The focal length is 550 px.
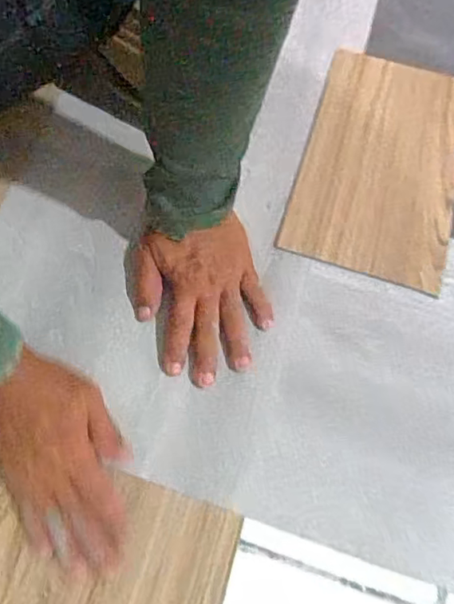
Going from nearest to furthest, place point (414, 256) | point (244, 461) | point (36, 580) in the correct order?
point (36, 580) < point (244, 461) < point (414, 256)

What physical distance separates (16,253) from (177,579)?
12.19 inches

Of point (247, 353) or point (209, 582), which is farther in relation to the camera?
point (247, 353)

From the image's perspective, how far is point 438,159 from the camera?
1.960 ft

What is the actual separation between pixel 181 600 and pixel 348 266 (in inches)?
12.46

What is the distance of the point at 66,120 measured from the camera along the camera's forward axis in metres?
0.533

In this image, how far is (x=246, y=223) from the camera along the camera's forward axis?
1.761 feet

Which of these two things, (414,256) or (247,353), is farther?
(414,256)

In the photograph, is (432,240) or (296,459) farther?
(432,240)

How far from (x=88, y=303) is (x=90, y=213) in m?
0.098

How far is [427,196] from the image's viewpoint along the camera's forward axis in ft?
1.899

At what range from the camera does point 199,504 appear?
435 millimetres

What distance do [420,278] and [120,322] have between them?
27.8 centimetres

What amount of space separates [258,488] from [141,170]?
305 mm

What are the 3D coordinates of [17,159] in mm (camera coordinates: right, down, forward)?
(-212, -145, 524)

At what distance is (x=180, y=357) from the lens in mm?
470

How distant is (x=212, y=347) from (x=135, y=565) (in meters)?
0.180

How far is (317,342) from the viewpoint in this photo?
1.669ft

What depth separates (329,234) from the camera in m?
0.546

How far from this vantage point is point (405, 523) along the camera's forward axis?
0.460 metres

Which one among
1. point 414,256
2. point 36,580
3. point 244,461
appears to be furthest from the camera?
point 414,256

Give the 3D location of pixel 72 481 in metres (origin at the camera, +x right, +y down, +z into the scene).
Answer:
(-0.115, 0.131, 0.396)

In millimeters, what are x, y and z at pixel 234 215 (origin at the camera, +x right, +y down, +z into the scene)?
(4, -83, 523)
